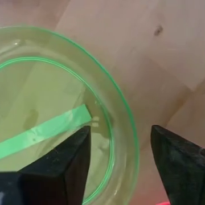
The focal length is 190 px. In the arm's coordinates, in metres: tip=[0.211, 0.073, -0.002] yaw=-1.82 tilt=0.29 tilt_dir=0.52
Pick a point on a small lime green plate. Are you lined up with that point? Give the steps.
Small lime green plate: pixel (35, 114)
Where the gripper would land: (123, 132)
Gap right in the picture ≈ -0.063 m
Gap up in the picture ≈ 0.010 m
Picture right, in the arm's axes = (cos(yaw), sin(yaw)) = (cos(-1.82), sin(-1.82)) = (-0.247, -0.969)
Picture up, in the arm's axes = (-sin(yaw), cos(yaw)) = (0.969, -0.247)
Move = gap right × picture right + gap up × picture up = -0.063 × (-0.247, -0.969) + 0.010 × (0.969, -0.247) = (0.025, 0.059) m
Target = tip + move = (0.211, 0.073) + (0.025, 0.059) = (0.236, 0.132) m
Length of the move = √(0.025² + 0.059²) = 0.064 m
Lined up (within 0.02 m)? 0.064 ≥ 0.02, so no
